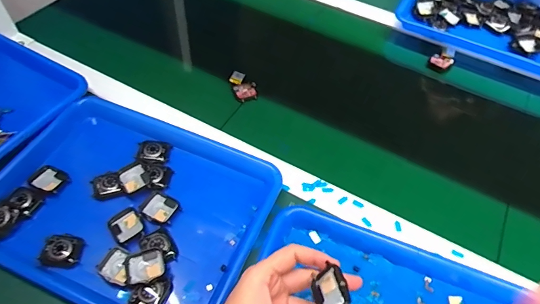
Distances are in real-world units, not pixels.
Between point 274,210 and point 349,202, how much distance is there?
0.350 ft

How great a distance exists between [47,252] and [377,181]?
2.378 feet

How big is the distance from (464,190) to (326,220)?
604 millimetres

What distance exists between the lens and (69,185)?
0.52 metres

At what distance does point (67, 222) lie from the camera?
48.1 cm

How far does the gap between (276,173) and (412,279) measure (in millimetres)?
206

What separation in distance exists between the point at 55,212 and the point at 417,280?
1.482 feet

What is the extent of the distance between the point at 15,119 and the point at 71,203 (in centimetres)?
19.8

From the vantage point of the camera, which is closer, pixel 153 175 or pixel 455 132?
pixel 153 175

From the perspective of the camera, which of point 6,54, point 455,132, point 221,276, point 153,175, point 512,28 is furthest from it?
point 455,132

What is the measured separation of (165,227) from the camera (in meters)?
0.48

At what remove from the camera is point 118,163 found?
0.55 m

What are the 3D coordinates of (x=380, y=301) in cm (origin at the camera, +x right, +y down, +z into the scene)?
(12.5, 16.8, 44.2)

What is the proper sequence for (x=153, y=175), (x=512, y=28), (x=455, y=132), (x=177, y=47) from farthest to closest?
(x=455, y=132) > (x=177, y=47) > (x=512, y=28) > (x=153, y=175)

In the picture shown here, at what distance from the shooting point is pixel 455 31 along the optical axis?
0.72 meters

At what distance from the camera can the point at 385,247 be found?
47.1 centimetres

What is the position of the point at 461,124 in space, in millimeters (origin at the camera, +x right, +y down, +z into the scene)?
(575, -82, 1178)

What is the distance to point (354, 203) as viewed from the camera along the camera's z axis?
0.52m

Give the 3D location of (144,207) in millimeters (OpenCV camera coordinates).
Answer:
(-159, 70, 495)

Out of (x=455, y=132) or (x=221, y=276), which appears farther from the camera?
(x=455, y=132)

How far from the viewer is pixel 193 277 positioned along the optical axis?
1.476 ft

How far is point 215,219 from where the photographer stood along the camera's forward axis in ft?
1.64

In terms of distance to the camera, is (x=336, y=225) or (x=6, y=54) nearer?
(x=336, y=225)
